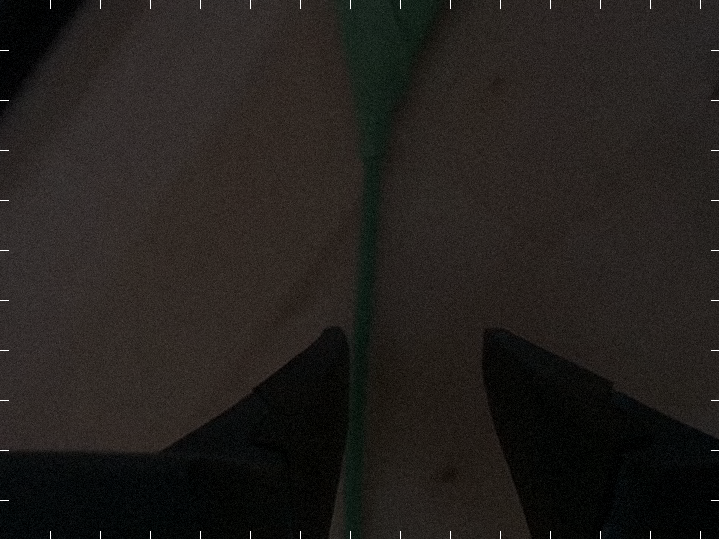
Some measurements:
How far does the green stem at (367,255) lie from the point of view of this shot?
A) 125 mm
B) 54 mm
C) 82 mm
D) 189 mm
A) 125 mm
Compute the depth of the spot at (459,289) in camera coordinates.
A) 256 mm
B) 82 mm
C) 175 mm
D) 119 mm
D) 119 mm
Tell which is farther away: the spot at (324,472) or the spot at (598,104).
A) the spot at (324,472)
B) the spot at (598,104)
B) the spot at (598,104)
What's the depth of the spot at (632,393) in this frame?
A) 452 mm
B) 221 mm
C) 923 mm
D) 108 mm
D) 108 mm
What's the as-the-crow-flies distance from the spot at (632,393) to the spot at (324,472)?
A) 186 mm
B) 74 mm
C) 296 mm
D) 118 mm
B) 74 mm
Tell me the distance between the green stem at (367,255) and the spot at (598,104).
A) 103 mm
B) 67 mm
B) 67 mm
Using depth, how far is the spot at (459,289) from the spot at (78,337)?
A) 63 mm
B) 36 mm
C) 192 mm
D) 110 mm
D) 110 mm
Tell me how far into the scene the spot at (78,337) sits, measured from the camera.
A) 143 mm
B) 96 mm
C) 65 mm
A) 143 mm
